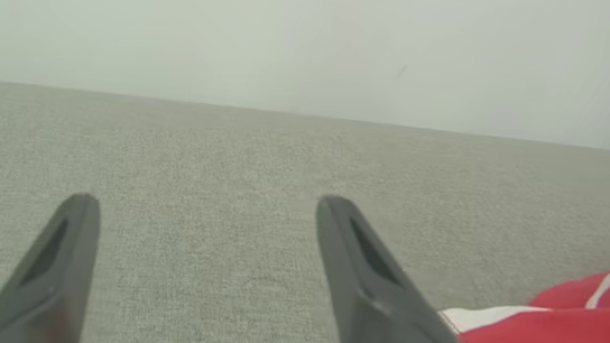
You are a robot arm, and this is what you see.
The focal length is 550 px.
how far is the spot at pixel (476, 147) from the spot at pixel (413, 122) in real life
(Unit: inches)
about 9.5 inches

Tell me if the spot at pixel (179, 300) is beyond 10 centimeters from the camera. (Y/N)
Y

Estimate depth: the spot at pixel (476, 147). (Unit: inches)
about 19.6 inches

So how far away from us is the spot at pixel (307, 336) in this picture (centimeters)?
about 25.1 centimeters

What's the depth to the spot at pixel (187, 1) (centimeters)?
about 60.5 centimeters

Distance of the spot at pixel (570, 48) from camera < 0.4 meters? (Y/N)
N

